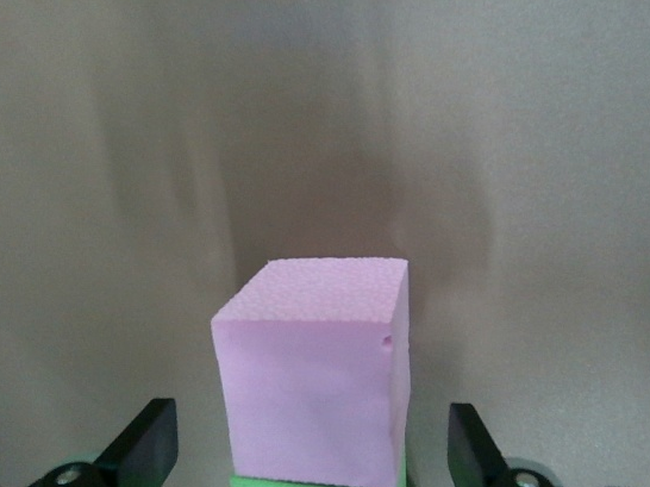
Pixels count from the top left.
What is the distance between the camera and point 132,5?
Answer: about 188 mm
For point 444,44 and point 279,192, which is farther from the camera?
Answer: point 279,192
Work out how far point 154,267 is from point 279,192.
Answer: about 74 mm
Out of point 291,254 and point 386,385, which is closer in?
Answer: point 386,385
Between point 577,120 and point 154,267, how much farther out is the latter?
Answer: about 61 mm
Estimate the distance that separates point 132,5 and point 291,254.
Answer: about 119 mm
